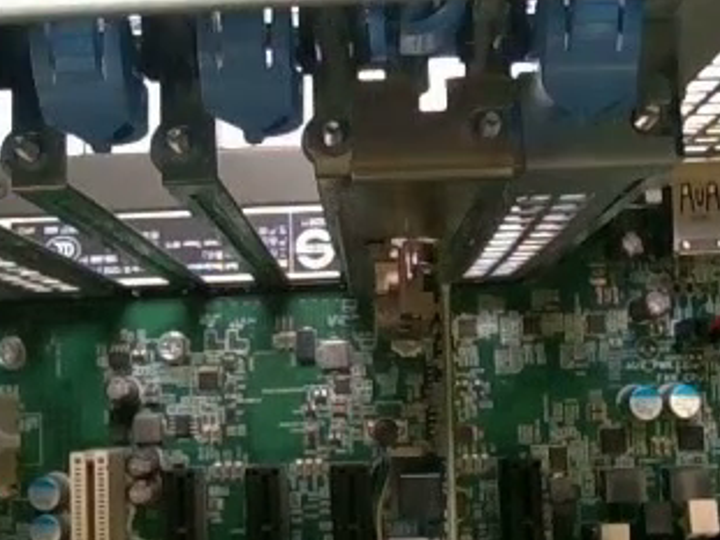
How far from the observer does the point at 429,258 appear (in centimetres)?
17.1

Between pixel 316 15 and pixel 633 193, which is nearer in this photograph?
pixel 316 15

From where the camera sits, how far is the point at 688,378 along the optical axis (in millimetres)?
224

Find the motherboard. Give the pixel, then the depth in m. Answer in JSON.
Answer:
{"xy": [265, 367], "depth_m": 0.226}

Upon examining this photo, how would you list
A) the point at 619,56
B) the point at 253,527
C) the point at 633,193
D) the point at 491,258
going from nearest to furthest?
the point at 619,56 < the point at 633,193 < the point at 491,258 < the point at 253,527

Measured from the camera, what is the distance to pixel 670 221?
216 millimetres

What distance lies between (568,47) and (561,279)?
0.409ft

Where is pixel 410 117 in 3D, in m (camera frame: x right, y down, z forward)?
(0.007, -0.020, 0.121)

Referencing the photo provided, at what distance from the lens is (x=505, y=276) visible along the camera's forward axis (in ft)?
0.718

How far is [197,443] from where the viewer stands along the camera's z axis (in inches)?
8.78

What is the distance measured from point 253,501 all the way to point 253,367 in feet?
0.109

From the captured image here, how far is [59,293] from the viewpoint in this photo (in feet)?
0.720

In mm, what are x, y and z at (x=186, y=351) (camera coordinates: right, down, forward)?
(-43, 20, 226)

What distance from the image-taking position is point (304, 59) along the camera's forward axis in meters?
0.120

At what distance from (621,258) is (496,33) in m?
0.117

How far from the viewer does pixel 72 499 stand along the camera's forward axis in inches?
8.21

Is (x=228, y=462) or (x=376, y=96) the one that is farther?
(x=228, y=462)

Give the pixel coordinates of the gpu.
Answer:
(438, 538)

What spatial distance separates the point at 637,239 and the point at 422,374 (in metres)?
0.060
